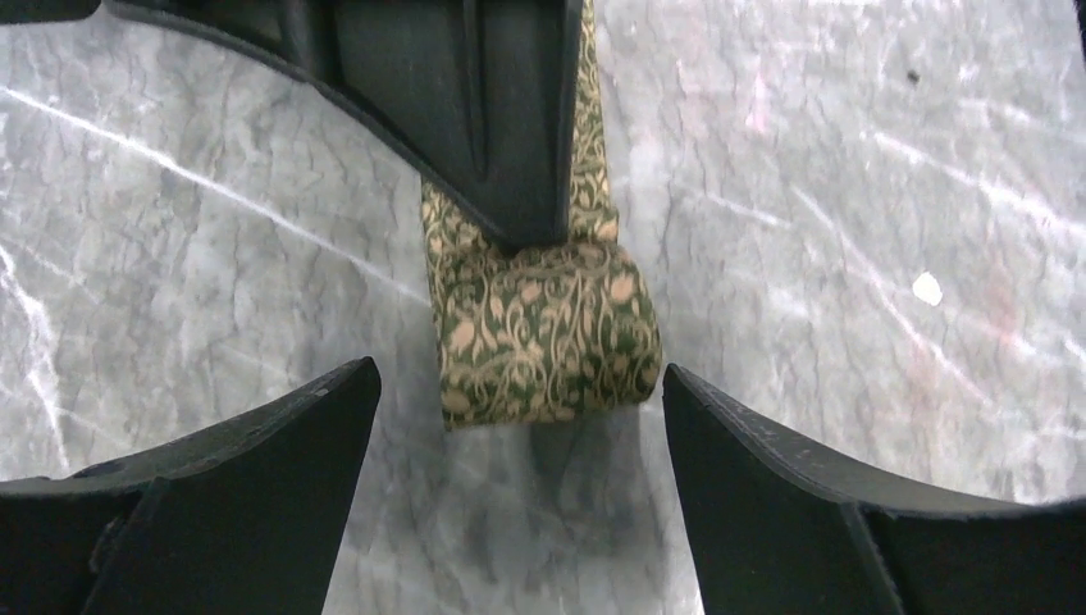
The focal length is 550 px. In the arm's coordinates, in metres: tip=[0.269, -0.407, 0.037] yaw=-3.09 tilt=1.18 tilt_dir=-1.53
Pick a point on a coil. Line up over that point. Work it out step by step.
Coil: at (544, 340)
Spot straight below the gripper: (518, 375)
Gap right in the image ≈ 0.006 m
Gap up in the image ≈ 0.004 m
Image right, in the arm's axes = (cos(yaw), sin(yaw)) = (cos(-3.09), sin(-3.09)) = (-0.999, -0.052)
Image up, in the arm's axes = (-sin(yaw), cos(yaw)) = (0.052, -0.999)
Move = gap right · image right + gap up · image up = 0.006 · (-0.999, -0.052) + 0.004 · (0.052, -0.999) = (-0.006, -0.004) m
New position = tip + move = (0.269, -0.407) + (-0.006, -0.004) = (0.263, -0.411) m
Distance to move = √((-0.006)² + (-0.004)²) = 0.007 m
Already lined up (within 0.02 m)? 0.007 < 0.02, so yes
